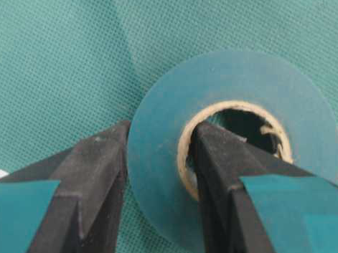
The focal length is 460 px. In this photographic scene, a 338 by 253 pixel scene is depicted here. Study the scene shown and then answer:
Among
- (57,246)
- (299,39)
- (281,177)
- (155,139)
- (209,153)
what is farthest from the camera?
(299,39)

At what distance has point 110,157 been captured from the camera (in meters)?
0.122

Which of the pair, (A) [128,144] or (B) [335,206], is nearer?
(B) [335,206]

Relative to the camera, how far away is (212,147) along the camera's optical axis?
0.403 ft

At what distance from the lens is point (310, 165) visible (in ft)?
0.466

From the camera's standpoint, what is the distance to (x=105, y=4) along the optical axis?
17.1cm

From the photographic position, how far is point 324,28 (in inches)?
6.59

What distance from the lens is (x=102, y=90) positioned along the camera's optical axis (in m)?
0.173

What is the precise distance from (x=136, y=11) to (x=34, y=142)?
0.209ft

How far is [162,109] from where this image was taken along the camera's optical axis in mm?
143

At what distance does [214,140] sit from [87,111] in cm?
6.4

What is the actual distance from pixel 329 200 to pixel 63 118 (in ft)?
0.378

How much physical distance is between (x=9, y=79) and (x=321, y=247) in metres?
0.139

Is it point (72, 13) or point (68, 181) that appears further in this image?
point (72, 13)

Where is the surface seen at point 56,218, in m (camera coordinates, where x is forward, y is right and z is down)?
(0.083, -0.020, 0.017)

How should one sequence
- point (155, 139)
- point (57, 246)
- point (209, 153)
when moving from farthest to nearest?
point (155, 139), point (209, 153), point (57, 246)

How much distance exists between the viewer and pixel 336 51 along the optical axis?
0.550 feet

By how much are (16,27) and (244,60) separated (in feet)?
0.298

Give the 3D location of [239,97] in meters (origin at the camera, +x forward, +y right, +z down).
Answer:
(0.140, 0.022, -0.009)

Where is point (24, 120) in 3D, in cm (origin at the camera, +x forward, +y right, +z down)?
(17.6, -5.6, -0.2)

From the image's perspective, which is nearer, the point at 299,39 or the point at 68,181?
the point at 68,181

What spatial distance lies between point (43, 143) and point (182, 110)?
6.4 cm

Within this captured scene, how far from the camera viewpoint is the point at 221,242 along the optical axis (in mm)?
107
